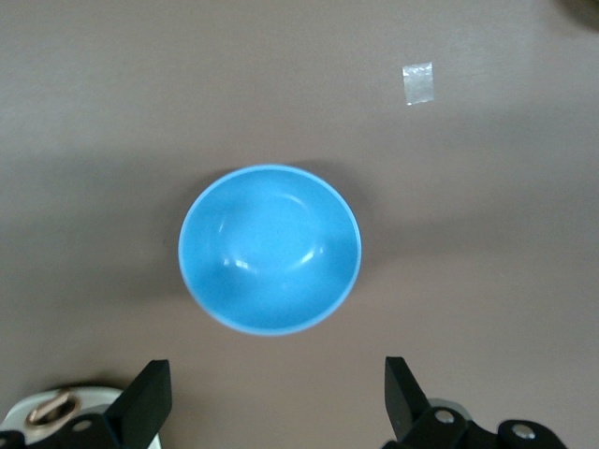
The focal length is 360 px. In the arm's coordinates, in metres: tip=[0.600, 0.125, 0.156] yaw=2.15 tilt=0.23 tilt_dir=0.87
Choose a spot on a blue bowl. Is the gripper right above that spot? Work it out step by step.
Blue bowl: pixel (271, 245)
Spot straight below the gripper: (277, 243)
Gap right in the picture: about -0.005 m
Gap up in the picture: about -0.002 m
Picture right, in the arm's axes = (cos(yaw), sin(yaw)) = (cos(2.15), sin(2.15)) = (-0.547, 0.837)
Picture up, in the arm's axes = (-sin(yaw), cos(yaw)) = (-0.837, -0.547)
Move = gap right * picture right + gap up * picture up = -0.005 * (-0.547, 0.837) + (-0.002) * (-0.837, -0.547) = (0.004, -0.003) m
Target = tip + move = (0.600, 0.125) + (0.004, -0.003) = (0.604, 0.122) m
Length of the move = sqrt(0.004^2 + (-0.003)^2) = 0.005 m
Lined up (within 0.02 m)? 0.005 < 0.02, so yes
